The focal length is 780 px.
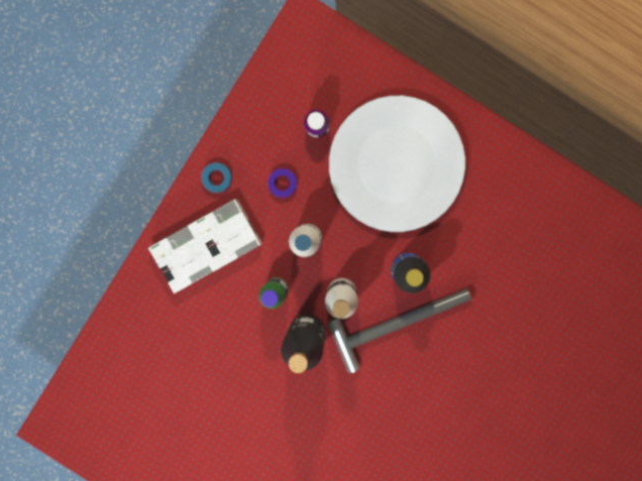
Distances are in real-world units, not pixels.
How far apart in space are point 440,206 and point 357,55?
340 mm

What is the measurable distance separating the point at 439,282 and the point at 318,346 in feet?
1.060

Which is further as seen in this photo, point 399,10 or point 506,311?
point 399,10

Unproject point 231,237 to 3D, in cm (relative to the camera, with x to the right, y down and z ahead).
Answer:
(-17.6, -0.6, 152.5)

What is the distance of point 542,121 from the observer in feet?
6.643

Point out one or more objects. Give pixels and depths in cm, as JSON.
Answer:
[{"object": "plate", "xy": [397, 163], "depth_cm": 154.4}, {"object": "bottle", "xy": [341, 298], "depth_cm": 136.1}]

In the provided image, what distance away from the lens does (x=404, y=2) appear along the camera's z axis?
1.759 m

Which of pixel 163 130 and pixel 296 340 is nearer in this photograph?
pixel 296 340

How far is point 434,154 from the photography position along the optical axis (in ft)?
5.054

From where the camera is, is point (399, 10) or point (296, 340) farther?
point (399, 10)

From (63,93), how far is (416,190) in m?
1.425

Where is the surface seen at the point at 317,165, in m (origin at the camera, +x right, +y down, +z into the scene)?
(-0.007, -0.150, 1.554)

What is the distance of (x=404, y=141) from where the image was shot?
1.541 metres

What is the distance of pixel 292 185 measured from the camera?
1.538 metres

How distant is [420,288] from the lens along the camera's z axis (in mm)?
1434

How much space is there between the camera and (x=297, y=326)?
1.428 m

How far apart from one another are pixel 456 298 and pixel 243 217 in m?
0.450

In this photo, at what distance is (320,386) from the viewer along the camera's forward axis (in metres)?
1.577
